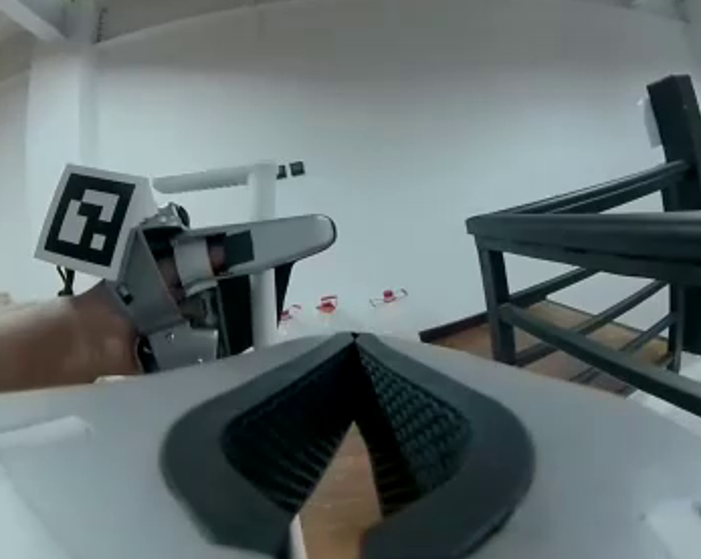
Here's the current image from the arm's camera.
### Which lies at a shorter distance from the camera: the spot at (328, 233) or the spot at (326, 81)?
spot at (328, 233)

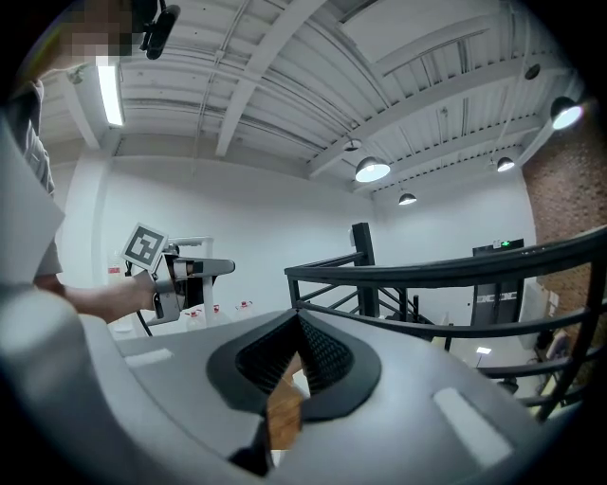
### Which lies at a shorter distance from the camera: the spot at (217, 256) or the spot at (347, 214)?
spot at (217, 256)

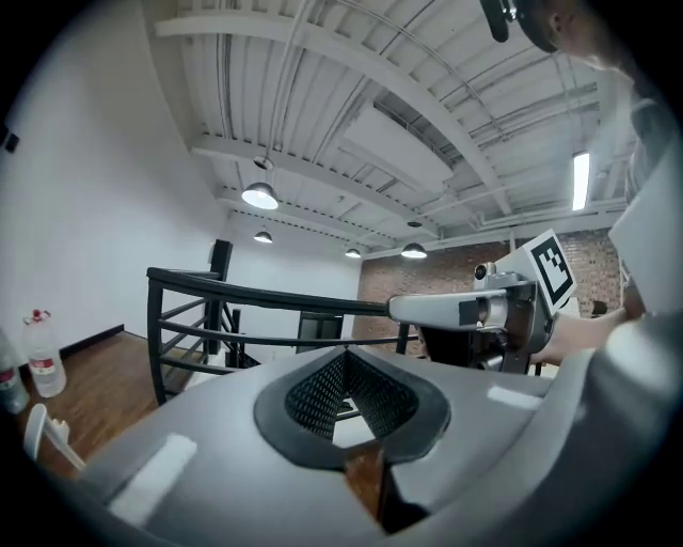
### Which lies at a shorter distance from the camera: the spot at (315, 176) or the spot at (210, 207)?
spot at (315, 176)

